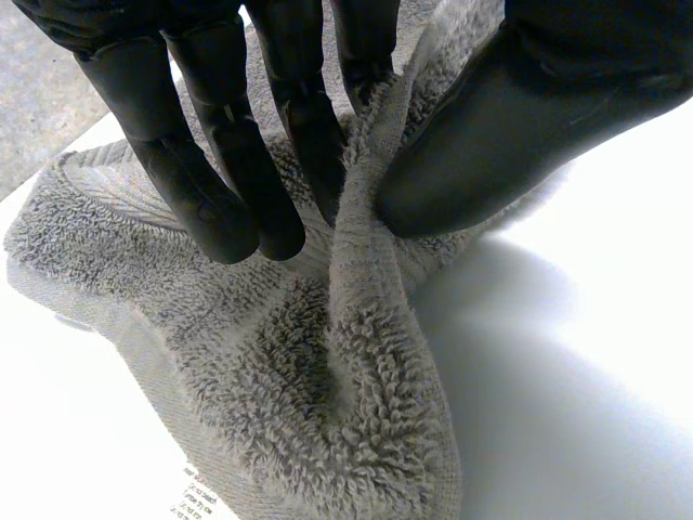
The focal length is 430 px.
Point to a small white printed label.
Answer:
(201, 501)

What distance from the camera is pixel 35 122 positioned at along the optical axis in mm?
579

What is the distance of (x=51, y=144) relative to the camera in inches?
23.54
